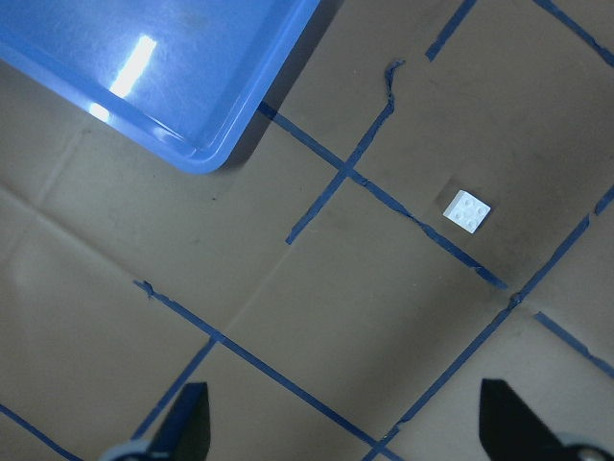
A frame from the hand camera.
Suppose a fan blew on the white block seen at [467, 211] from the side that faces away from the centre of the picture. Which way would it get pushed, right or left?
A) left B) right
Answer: A) left
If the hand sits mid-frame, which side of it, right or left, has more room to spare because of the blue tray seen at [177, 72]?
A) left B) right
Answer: B) right
